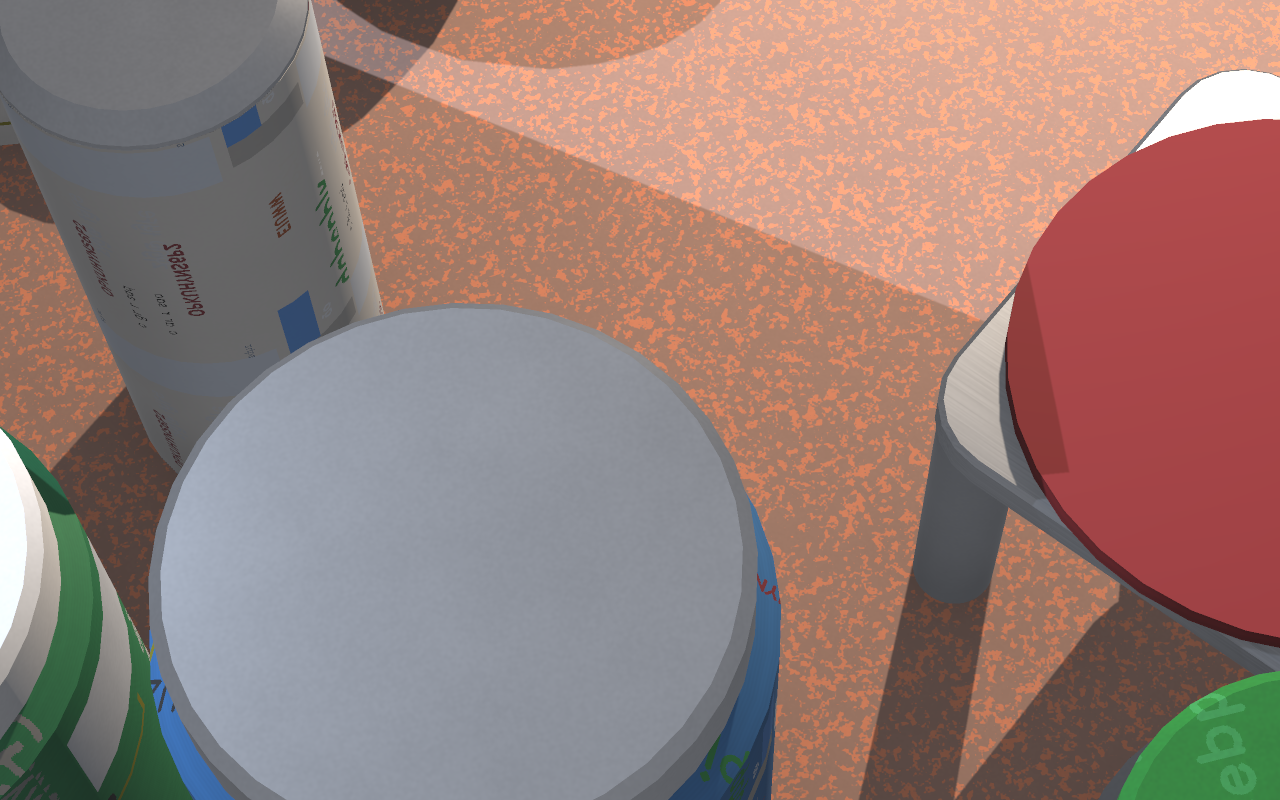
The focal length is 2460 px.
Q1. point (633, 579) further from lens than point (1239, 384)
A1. no

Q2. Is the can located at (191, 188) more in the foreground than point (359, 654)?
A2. no

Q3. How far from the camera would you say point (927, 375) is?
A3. 50.9 centimetres

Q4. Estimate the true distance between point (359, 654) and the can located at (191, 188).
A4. 11.0 centimetres

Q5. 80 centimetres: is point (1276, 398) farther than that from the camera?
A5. no

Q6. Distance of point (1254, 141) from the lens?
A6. 44.9 centimetres

